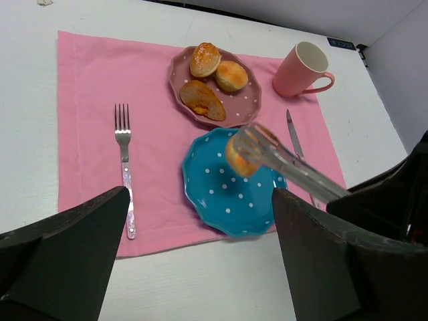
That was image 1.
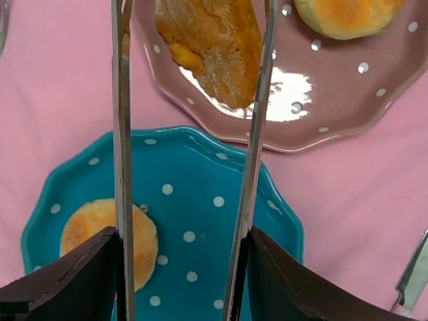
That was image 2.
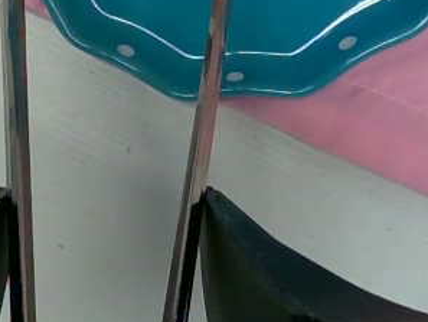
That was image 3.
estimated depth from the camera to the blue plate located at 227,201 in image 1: 44.3 centimeters
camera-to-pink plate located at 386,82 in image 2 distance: 27.0 centimeters
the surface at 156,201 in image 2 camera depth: 28.4 centimeters
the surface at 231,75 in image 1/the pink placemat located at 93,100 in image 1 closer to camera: the pink placemat located at 93,100 in image 1
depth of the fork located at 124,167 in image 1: 40.5 centimeters
